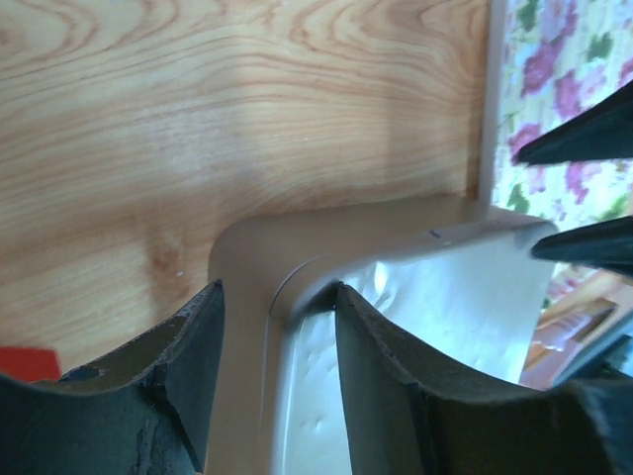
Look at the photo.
> The spot at pixel (564, 26) is less than 0.7 metres from camera, true?
Yes
> Please determine how far apart the spot at pixel (274, 67) and the spot at pixel (516, 321) are.
About 0.18 metres
> how far away is the spot at pixel (508, 295) from the spot at pixel (377, 422)
About 0.16 metres
> Looking at this photo, what's the depth of the spot at pixel (377, 422)?
About 0.09 metres
